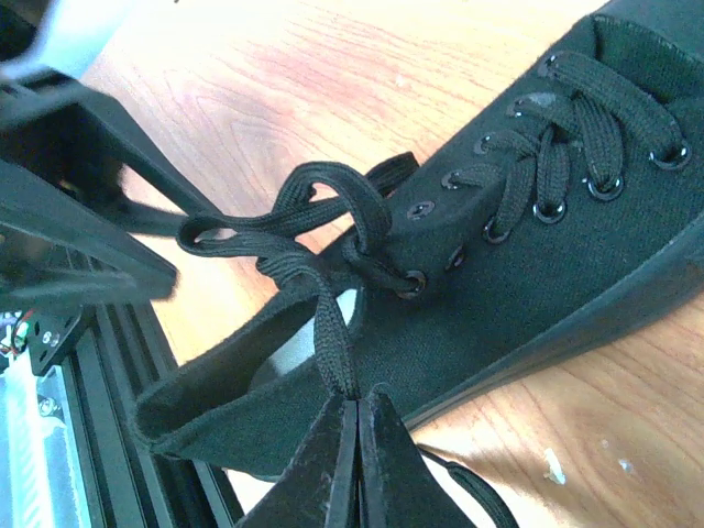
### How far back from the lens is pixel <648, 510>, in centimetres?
approx. 12 centimetres

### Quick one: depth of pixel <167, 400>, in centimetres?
approx. 15 centimetres

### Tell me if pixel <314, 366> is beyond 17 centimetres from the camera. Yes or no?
no

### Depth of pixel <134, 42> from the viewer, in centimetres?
approx. 48 centimetres

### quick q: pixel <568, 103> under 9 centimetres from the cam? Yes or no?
no

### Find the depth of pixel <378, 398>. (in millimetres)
approx. 83 millimetres

